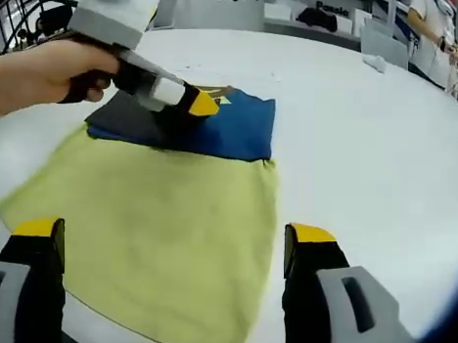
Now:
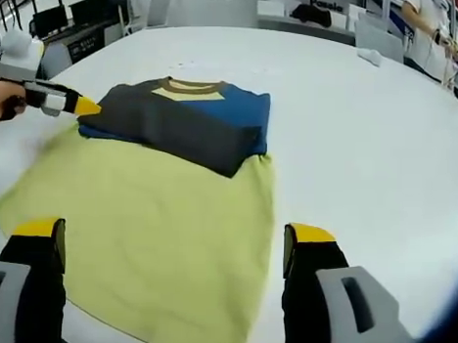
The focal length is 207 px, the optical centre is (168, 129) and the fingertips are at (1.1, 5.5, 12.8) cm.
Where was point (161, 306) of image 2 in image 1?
[164, 302]
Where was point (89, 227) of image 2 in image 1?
[95, 224]
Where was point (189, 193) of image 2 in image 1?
[194, 194]
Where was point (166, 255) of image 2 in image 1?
[171, 253]
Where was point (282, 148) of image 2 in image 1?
[286, 152]
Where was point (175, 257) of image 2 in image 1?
[179, 255]
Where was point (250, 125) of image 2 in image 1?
[255, 130]
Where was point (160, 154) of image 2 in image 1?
[168, 155]
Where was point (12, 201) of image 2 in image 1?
[19, 198]
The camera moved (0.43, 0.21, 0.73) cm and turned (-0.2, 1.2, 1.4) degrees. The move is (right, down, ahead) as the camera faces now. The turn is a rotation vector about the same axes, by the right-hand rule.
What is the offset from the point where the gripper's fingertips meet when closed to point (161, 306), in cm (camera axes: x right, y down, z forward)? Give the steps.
In image 1: (164, 302)
Lens distortion: too large to triangulate
Estimated depth ≈ 12.6 cm
Right of the camera ≈ -0.6 cm
Down from the camera ≈ 14.8 cm
From the fingertips = (right, down, depth) − fingertips = (-0.6, 14.8, 12.6) − (1.1, 5.5, 12.8) = (-1.7, 9.3, -0.2) cm
Between the fingers? no
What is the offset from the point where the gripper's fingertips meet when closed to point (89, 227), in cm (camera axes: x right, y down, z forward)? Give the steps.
In image 1: (95, 224)
Lens distortion: too large to triangulate
Estimated depth ≈ 19.8 cm
Right of the camera ≈ -8.7 cm
Down from the camera ≈ 10.8 cm
From the fingertips = (right, down, depth) − fingertips = (-8.7, 10.8, 19.8) − (1.1, 5.5, 12.8) = (-9.8, 5.3, 7.0) cm
Between the fingers? no
